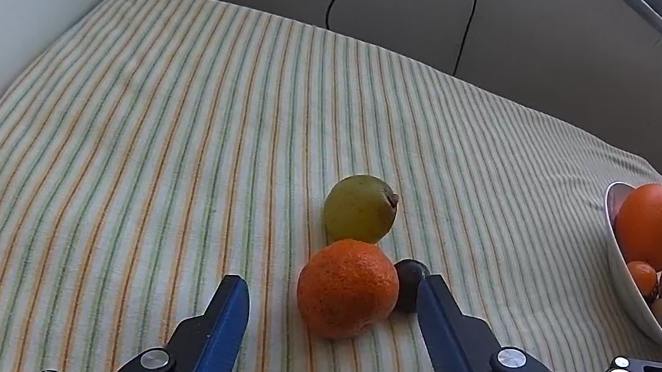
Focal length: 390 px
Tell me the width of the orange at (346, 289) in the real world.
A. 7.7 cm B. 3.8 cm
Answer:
B
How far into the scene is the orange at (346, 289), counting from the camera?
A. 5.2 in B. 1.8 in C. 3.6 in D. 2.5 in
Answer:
A
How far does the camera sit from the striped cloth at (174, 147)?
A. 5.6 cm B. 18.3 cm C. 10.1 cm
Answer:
B
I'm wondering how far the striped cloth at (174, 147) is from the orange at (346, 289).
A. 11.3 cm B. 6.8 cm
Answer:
A
